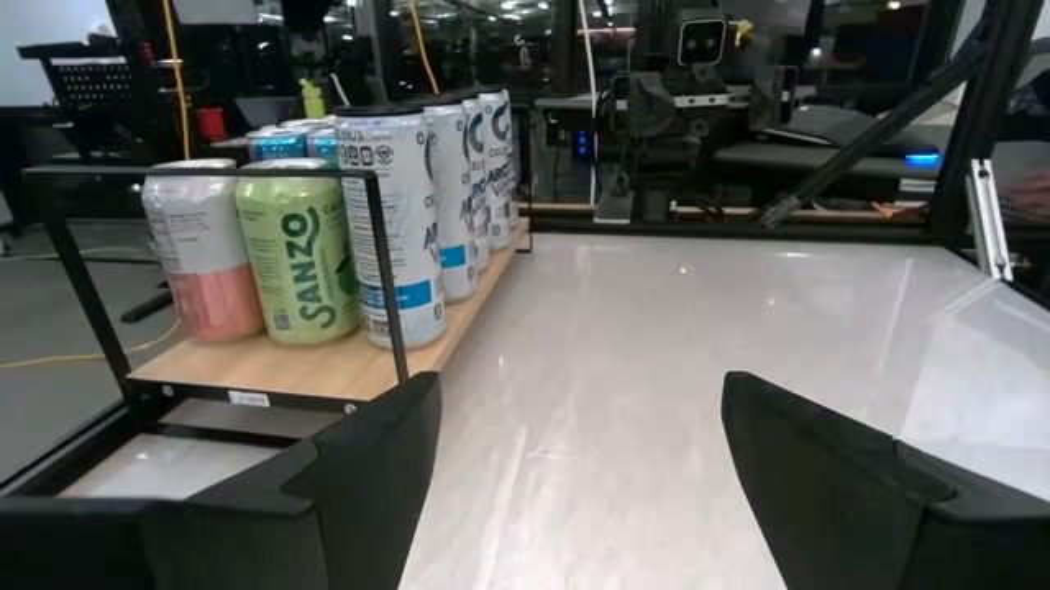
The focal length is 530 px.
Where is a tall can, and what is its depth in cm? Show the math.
Location: (494, 104)
Endpoints: (493, 92), (503, 246)
Size in the image = sqrt((503 - 493)^2 + (246 - 92)^2) = 154 px
True size ≈ 14.9 cm
Depth = focal length * true size / size in the image = 530 * 14.9 / 154 = 51.3 cm
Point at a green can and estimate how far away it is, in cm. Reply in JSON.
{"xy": [289, 207], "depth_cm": 33.2}
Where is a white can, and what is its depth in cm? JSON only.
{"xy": [381, 131], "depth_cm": 30.8}
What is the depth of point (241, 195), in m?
0.333
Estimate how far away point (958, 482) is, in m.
0.062
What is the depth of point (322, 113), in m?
2.277
